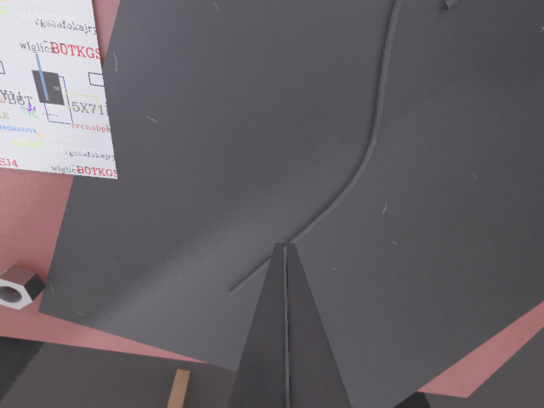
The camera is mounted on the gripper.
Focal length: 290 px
<question>If you measured from the camera, would point (441, 88) or the nut at pixel (20, 282) be closer? Answer in a sentence.</question>
<answer>It looks like point (441, 88) is nearer.</answer>
<question>If I drew a straight line from the nut at pixel (20, 282) to point (117, 274), how long would it be? Answer in millimetres. A rough figure will do. Answer in a sentence.</question>
<answer>They're about 59mm apart.</answer>
<question>What's the distance between point (383, 270) and point (258, 78)? Answer in millimetres. A rough figure will do. Answer in a sentence.</question>
<answer>They're about 158mm apart.</answer>
<question>Say the depth of point (43, 64). Answer in millimetres. A rough figure will do. Answer in a sentence.</question>
<answer>That's 141mm.</answer>
<question>Is it point (258, 78) or point (117, 274) that's closer to the camera? Answer in a sentence.</question>
<answer>Point (258, 78) is closer to the camera.</answer>
<question>Can you estimate how far point (432, 280) is from point (25, 86)? Answer in millimetres. A rough figure will do. Answer in a sentence.</question>
<answer>The distance is about 281mm.</answer>
<question>In this picture, how far from the camera is point (432, 280)? Answer in millimetres. A rough figure will do. Answer in a sentence.</question>
<answer>It's 218mm away.</answer>
<question>Let me know the depth of point (383, 270). Answer in millimetres. A rough figure will do. Tell me briefly.</question>
<answer>Approximately 212mm.</answer>
